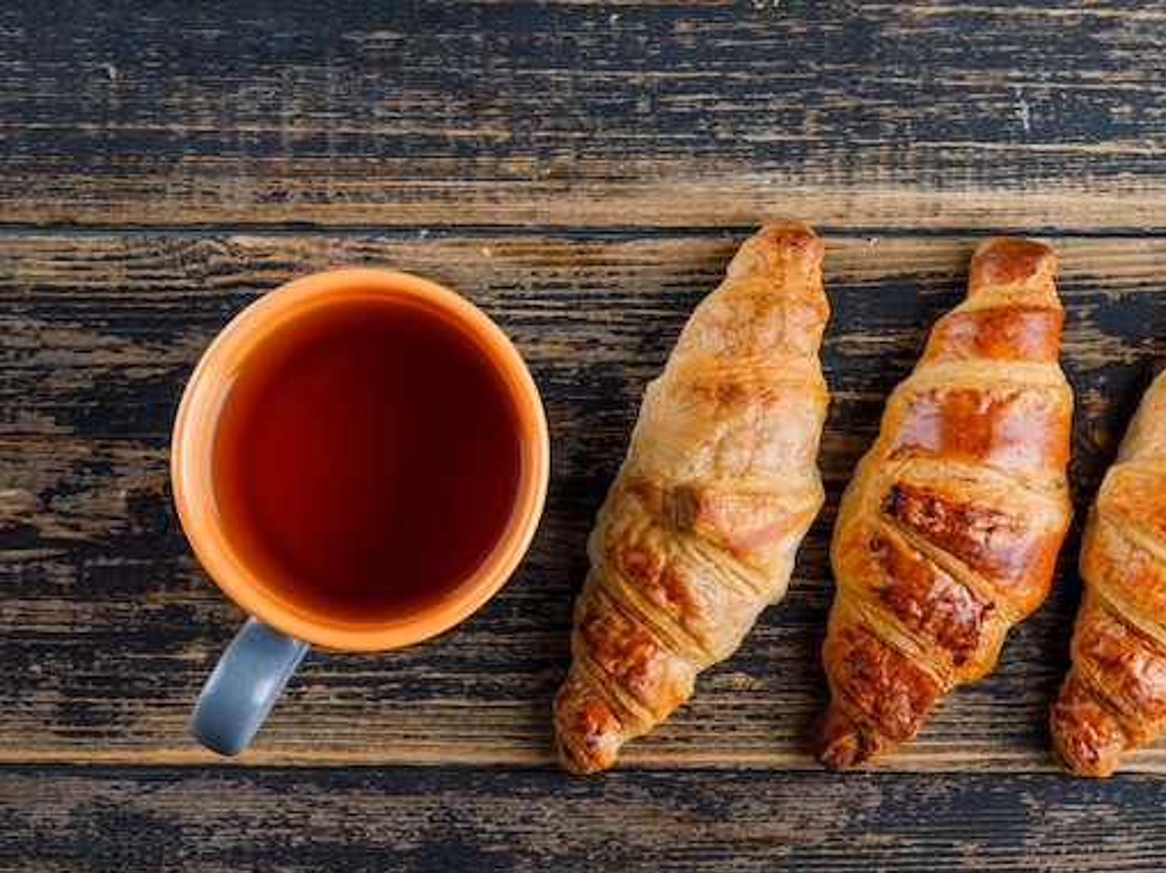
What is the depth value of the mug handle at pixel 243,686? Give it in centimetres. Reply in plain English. The mug handle at pixel 243,686 has a depth from the camera of 41.7 cm.
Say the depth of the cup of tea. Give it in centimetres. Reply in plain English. Along the camera's viewing axis, the cup of tea is 43.3 cm out.
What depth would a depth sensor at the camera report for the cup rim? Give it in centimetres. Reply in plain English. The distance from the camera to the cup rim comes out to 41.2 cm.
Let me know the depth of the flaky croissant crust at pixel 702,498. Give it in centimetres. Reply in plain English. Relative to the camera, the flaky croissant crust at pixel 702,498 sits at a depth of 46.5 cm.
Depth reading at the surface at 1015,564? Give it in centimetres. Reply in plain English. The surface at 1015,564 has a depth from the camera of 47.6 cm.
